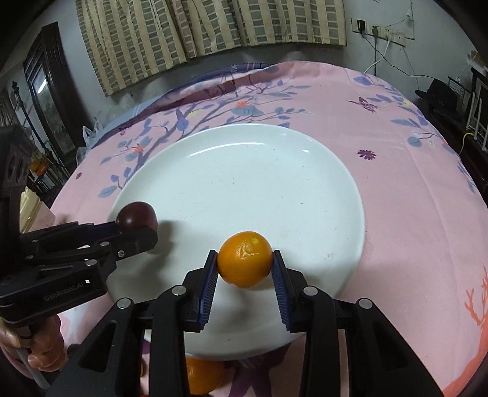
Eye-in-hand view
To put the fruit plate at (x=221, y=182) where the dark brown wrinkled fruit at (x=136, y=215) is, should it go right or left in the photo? left
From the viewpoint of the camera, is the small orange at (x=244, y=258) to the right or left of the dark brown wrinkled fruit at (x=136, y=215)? right
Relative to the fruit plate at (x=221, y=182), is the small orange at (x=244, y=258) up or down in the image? down
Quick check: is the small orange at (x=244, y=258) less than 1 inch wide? No.
